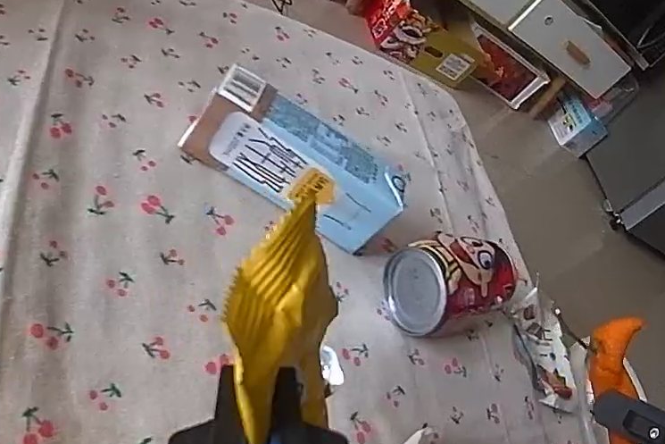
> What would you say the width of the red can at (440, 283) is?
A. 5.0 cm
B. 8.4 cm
A. 5.0 cm
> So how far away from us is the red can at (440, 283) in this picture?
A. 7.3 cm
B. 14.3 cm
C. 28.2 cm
C. 28.2 cm
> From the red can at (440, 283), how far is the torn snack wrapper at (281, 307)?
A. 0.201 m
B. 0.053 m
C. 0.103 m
A. 0.201 m
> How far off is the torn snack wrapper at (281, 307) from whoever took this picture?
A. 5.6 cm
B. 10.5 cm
B. 10.5 cm
